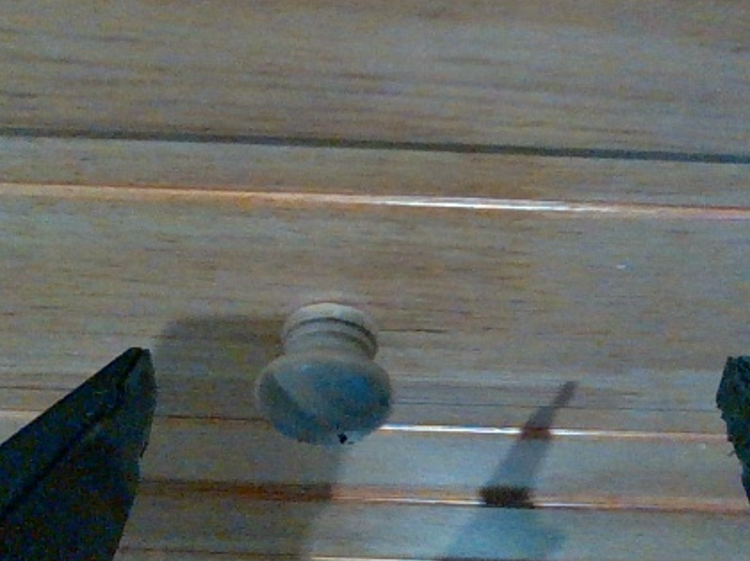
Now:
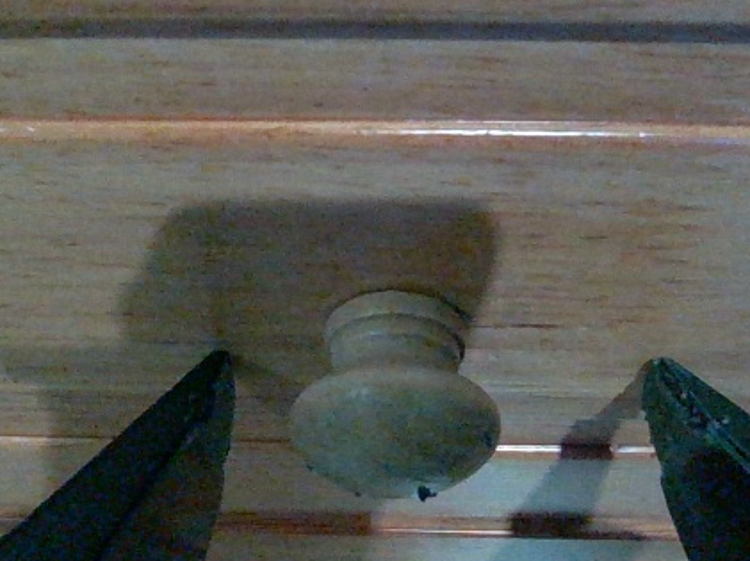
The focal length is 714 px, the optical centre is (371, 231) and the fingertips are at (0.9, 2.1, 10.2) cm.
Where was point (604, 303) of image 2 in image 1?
[473, 316]
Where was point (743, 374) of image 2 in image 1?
[575, 367]
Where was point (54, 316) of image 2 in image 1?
[91, 316]
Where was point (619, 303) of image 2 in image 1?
[483, 316]
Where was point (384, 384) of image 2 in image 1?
[316, 361]
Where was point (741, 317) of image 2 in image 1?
[569, 328]
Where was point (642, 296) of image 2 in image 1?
[498, 311]
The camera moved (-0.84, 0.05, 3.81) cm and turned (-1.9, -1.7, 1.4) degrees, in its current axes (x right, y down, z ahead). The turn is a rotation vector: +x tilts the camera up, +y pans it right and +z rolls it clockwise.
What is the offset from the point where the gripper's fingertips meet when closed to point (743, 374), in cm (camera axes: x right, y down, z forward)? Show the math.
Match in image 1: (575, 367)
Lens distortion: small
Without the rotation = (575, 367) rotated by (1.9, 1.7, -1.4) degrees = (600, 338)
Shift in x = 600 - 743 = -143 px
Pixels from centre = 600 - 371 = 229 px
Depth = (focal length * move right - pixels from centre * move ahead) / shift = (714 * (-0.84) - 229 * 3.81) / (-143) = (-599.76 - 872.49) / (-143) = -1472.25 / (-143) = 10.3 cm
Right of the camera = (x - centre x) * depth / focal length = (743 - 371) * 10.3 / 714 = 5.4 cm
Down from the camera = (y - centre y) * depth / focal length = (374 - 231) * 10.3 / 714 = 2.1 cm
Offset = (right, down, depth) - fingertips = (5.4, 2.1, 10.3) - (0.9, 2.1, 10.2) = (4.5, 0.0, 0.1) cm
Between the fingers? maybe
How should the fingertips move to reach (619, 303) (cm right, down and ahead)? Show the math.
Match in image 1: (483, 316)
Lens distortion: small
Without the rotation = (483, 316) rotated by (1.9, 1.7, -1.4) degrees = (506, 289)
Shift in x = 506 - 619 = -113 px
Pixels from centre = 506 - 371 = 135 px
Depth = (focal length * move right - pixels from centre * move ahead) / shift = (714 * (-0.84) - 135 * 3.81) / (-113) = (-599.76 - 514.35) / (-113) = -1114.11 / (-113) = 9.9 cm
Right of the camera = (x - centre x) * depth / focal length = (619 - 371) * 9.9 / 714 = 3.4 cm
Down from the camera = (y - centre y) * depth / focal length = (303 - 231) * 9.9 / 714 = 1.0 cm
Offset = (right, down, depth) - fingertips = (3.4, 1.0, 9.9) - (0.9, 2.1, 10.2) = (2.5, -1.1, -0.3) cm
Between the fingers? maybe
